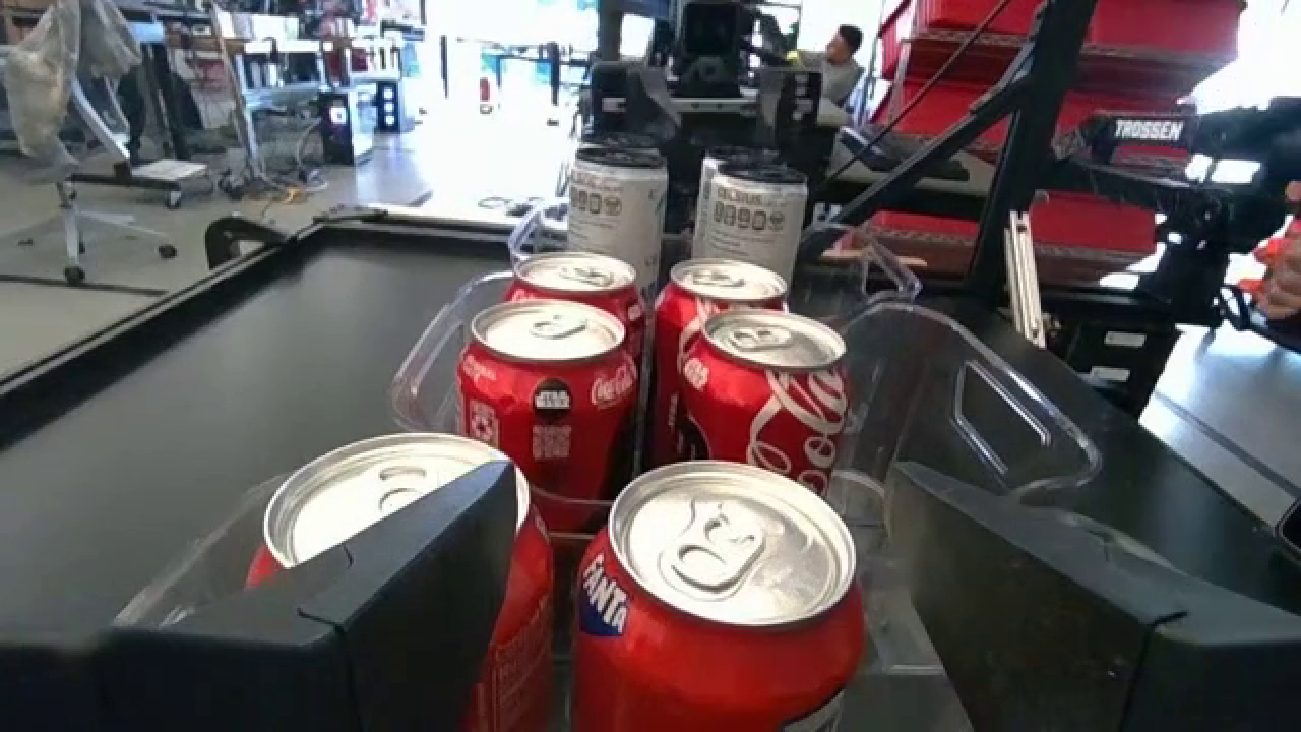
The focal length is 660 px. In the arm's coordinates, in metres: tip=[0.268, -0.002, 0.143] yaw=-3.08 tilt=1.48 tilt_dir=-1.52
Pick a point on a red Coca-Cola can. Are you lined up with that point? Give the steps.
Red Coca-Cola can: at (720, 602)
Going straight down, the gripper lands at: (696, 628)
Offset right in the picture ≈ 0.004 m
Offset up in the picture ≈ 0.005 m
Picture right, in the arm's axes = (cos(yaw), sin(yaw)) = (cos(-3.08), sin(-3.08)) = (-0.998, -0.062)
Picture up, in the arm's axes = (-sin(yaw), cos(yaw)) = (0.062, -0.998)
Move = offset right × picture right + offset up × picture up = 0.004 × (-0.998, -0.062) + 0.005 × (0.062, -0.998) = (-0.004, -0.005) m
New position = tip + move = (0.268, -0.002) + (-0.004, -0.005) = (0.264, -0.007) m
Length of the move = √((-0.004)² + (-0.005)²) = 0.006 m
Lined up (within 0.02 m)? 0.006 < 0.02, so yes
